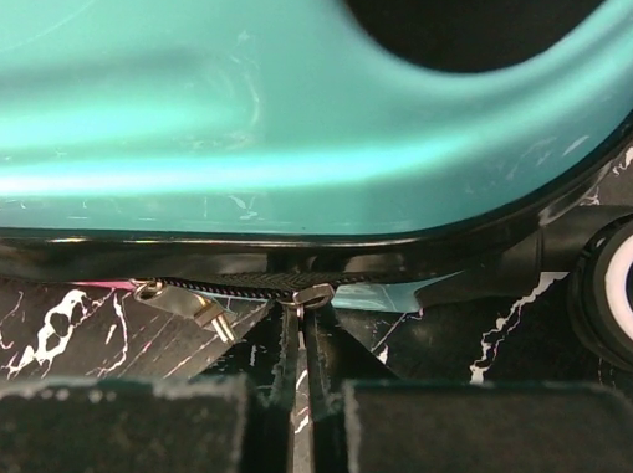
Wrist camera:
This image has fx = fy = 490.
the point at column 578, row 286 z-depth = 0.178 m
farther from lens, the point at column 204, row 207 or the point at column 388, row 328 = the point at column 388, row 328
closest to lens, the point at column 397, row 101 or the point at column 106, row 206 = the point at column 397, row 101
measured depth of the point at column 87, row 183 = 0.084 m
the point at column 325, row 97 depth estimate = 0.062 m
